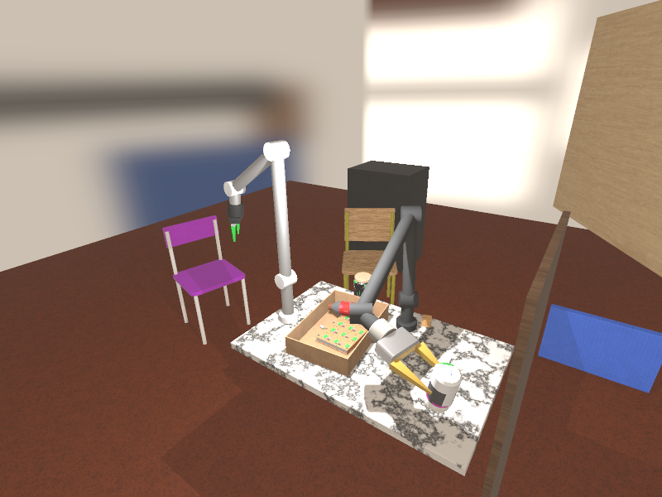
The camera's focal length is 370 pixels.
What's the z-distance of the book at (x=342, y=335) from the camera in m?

Around 1.44 metres

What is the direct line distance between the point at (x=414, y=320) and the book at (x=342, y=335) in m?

Around 0.30 metres

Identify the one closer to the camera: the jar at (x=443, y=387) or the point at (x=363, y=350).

The jar at (x=443, y=387)

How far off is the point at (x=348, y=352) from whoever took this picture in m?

Around 1.37 metres

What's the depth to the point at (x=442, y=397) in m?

Around 0.91 metres

